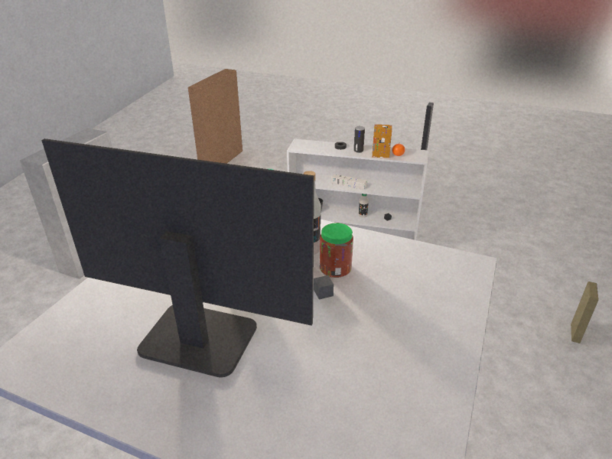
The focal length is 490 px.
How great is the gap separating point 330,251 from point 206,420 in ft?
1.591

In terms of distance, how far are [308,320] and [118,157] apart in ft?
1.497

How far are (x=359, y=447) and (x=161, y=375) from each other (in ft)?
1.360

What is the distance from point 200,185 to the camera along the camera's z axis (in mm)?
842

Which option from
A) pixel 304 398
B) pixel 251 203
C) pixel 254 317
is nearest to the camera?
pixel 251 203

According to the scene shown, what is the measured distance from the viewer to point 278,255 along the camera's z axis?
2.866ft

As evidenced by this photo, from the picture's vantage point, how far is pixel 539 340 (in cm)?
235.2

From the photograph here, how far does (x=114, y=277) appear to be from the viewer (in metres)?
1.040

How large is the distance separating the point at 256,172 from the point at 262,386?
43.6 centimetres

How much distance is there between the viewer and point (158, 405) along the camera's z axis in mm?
929

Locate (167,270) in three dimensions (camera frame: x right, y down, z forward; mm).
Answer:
(-264, 78, 940)

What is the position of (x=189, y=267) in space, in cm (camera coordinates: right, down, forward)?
(-21.8, 7.1, 91.8)

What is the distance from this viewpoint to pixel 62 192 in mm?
950

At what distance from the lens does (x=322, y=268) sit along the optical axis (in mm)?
1248

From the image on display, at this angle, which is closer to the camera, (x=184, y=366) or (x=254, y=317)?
(x=184, y=366)

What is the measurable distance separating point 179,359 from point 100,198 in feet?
1.178

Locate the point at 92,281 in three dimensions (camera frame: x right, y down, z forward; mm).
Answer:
(-537, 130, 1239)

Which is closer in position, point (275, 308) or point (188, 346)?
point (275, 308)

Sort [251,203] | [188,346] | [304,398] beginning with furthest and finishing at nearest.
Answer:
[188,346] → [304,398] → [251,203]

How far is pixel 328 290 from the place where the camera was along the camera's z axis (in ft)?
3.849

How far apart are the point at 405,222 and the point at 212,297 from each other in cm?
200.3

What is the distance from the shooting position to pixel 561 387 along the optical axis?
2.120 meters
